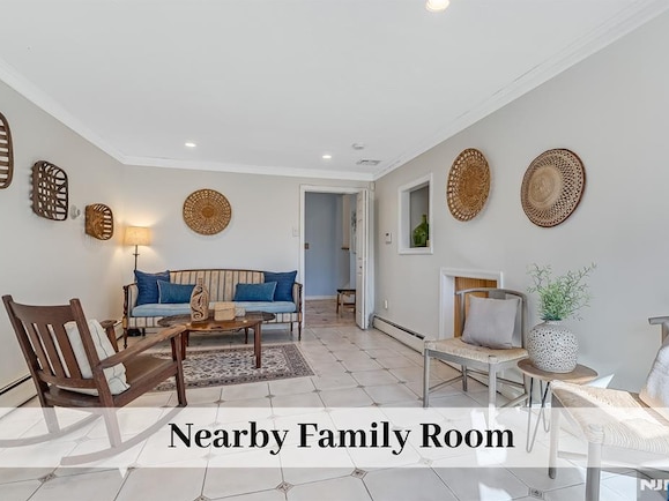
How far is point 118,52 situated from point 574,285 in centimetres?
316

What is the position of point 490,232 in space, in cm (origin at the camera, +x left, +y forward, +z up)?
(-129, 280, 15)

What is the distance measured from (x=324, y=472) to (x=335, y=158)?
3.62 metres

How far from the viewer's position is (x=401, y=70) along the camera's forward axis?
7.61 feet

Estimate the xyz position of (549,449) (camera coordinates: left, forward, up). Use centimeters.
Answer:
(-120, 187, -111)

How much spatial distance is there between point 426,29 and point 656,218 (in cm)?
153

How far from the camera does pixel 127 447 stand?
1.89 metres

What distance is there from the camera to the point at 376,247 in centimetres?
524

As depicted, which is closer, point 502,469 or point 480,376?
point 502,469

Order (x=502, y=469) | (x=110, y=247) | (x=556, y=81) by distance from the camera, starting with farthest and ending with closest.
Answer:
(x=110, y=247), (x=556, y=81), (x=502, y=469)

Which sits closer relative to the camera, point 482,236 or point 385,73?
point 385,73

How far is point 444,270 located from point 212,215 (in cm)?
325

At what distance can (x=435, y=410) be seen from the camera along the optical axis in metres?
2.40

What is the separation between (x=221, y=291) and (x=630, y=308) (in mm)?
4269

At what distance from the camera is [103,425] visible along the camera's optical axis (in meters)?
2.25

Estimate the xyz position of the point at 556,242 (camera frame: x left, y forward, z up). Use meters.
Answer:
(-1.44, 2.19, 0.05)

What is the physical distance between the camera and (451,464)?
5.94 feet

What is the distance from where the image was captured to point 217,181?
16.1ft

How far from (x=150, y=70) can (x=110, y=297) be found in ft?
9.64

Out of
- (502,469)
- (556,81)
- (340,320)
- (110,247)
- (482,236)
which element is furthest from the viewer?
(340,320)

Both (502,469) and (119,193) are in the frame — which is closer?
(502,469)

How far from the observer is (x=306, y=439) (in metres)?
2.06

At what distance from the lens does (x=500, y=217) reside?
267 centimetres
